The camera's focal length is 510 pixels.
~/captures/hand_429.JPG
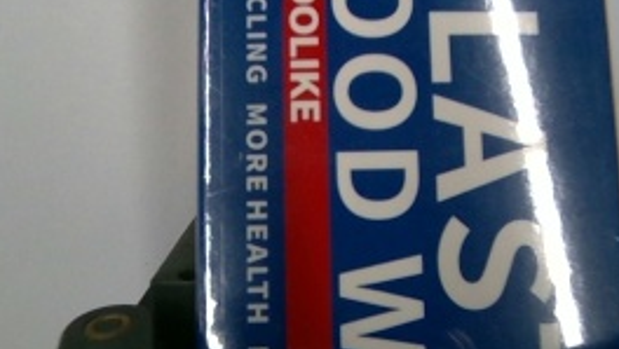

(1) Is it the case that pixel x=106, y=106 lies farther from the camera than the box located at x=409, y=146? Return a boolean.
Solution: True
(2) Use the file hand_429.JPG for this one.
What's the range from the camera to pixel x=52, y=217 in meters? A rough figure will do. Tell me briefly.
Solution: Somewhere near 0.12 metres.
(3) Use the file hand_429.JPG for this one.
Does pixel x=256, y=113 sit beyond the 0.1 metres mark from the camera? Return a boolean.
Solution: False
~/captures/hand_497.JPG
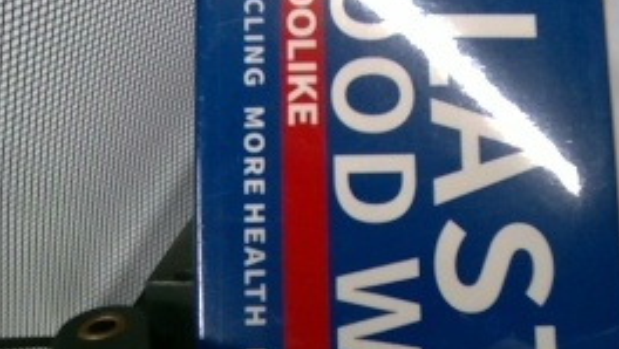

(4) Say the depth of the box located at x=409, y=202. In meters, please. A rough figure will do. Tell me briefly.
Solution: About 0.06 metres from the camera.
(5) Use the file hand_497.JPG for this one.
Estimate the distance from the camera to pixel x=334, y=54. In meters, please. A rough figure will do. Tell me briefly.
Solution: About 0.07 metres.
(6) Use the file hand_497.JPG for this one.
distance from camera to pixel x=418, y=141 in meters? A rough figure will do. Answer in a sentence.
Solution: I'd estimate 0.07 metres.
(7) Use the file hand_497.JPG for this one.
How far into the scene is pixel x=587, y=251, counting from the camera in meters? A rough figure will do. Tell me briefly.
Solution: Somewhere near 0.06 metres.
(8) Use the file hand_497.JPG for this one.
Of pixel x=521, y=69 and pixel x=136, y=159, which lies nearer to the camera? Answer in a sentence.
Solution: Pixel x=521, y=69 is closest.
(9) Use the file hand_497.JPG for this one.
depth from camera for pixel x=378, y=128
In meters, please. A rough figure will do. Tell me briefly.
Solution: Roughly 0.07 metres.
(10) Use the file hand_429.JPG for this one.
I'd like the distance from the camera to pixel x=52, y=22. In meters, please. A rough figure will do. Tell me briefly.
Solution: Estimated at 0.12 metres.
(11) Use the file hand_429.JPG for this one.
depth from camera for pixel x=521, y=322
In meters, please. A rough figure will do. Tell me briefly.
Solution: Close to 0.05 metres.
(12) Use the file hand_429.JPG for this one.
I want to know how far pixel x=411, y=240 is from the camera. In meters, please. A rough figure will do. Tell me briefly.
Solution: Depth: 0.05 metres.
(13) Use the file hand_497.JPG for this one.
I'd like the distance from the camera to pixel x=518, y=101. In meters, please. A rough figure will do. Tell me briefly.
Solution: Approximately 0.07 metres.
